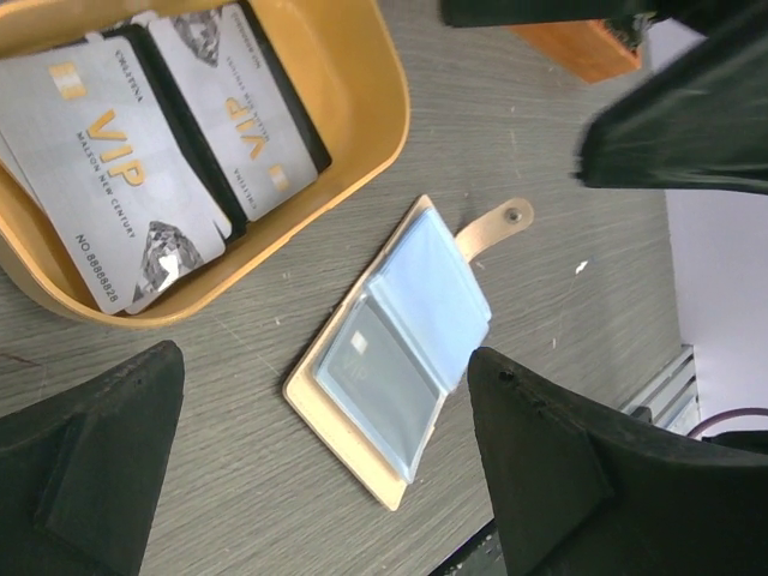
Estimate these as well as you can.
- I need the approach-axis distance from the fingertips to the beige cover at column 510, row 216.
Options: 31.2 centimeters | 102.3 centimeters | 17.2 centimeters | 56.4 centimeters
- 17.2 centimeters
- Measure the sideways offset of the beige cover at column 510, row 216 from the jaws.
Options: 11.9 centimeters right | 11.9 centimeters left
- 11.9 centimeters right
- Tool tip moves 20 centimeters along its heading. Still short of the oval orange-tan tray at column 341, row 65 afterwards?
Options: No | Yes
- No
